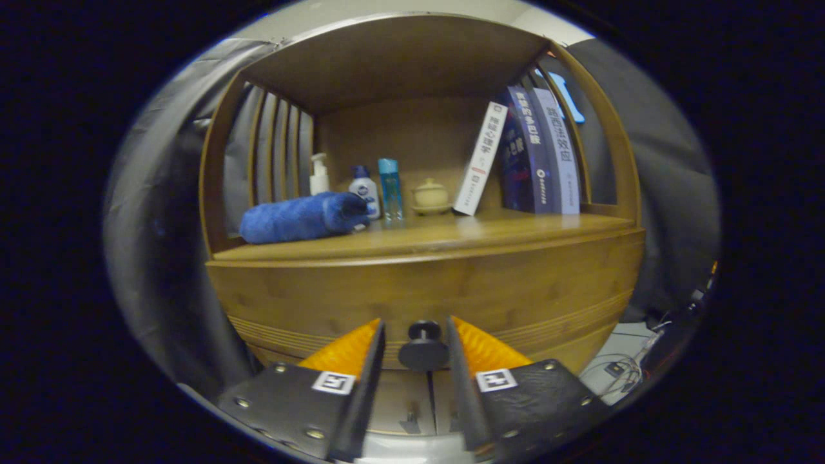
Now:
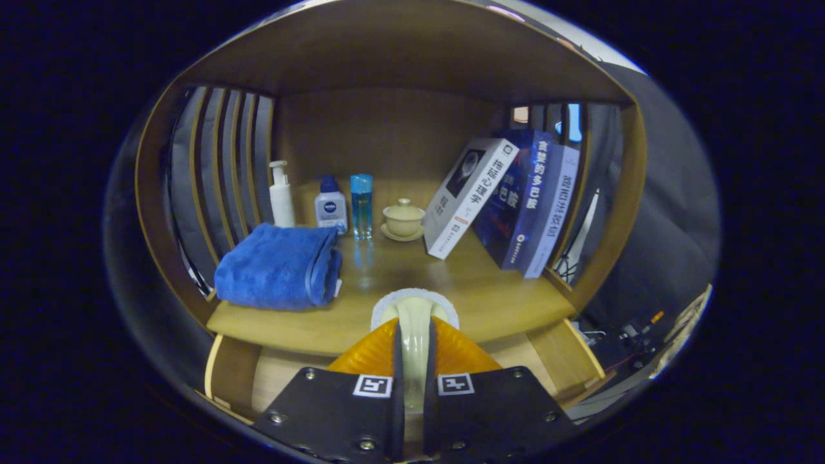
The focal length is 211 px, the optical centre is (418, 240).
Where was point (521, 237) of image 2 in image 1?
[540, 172]
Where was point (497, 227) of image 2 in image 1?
[519, 179]
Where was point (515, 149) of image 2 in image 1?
[504, 108]
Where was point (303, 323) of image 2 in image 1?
[310, 245]
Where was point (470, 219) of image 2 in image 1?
[487, 169]
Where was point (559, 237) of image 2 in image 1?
[577, 164]
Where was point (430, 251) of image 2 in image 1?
[456, 207]
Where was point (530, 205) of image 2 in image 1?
[534, 140]
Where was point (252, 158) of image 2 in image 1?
[298, 160]
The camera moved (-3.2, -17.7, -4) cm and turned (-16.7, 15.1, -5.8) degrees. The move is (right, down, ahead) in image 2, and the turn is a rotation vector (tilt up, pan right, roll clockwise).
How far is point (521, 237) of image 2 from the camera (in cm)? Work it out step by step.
Same point in image 1: (540, 172)
Lens distortion: too large to triangulate
Depth ≈ 30.8 cm
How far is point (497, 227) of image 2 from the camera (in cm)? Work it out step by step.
Same point in image 1: (519, 179)
Lens distortion: too large to triangulate
Depth ≈ 36.0 cm
